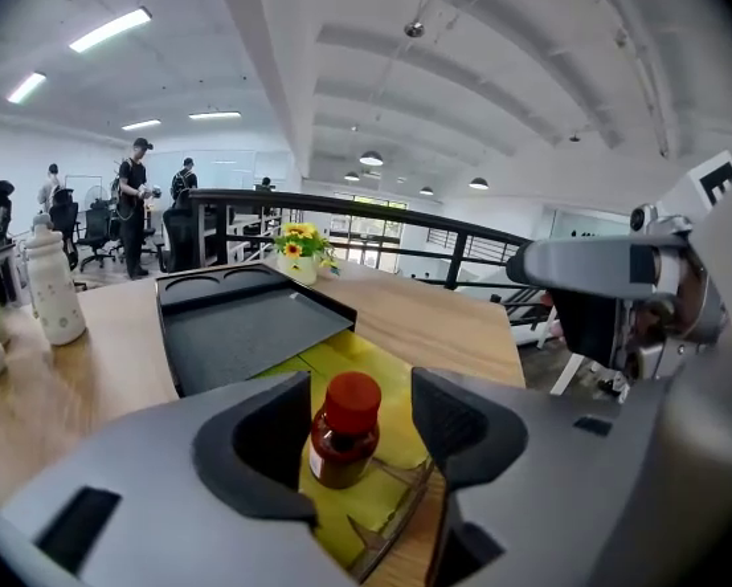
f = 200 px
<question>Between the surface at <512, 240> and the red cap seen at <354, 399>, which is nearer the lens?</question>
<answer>the red cap seen at <354, 399></answer>
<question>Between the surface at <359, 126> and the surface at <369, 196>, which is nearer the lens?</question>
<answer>the surface at <359, 126></answer>
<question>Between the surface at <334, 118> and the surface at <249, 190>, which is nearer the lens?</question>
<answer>the surface at <249, 190></answer>
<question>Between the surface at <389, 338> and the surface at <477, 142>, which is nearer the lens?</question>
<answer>the surface at <389, 338></answer>
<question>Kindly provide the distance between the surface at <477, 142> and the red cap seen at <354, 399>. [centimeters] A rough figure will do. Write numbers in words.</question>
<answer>six hundred thirty centimetres</answer>
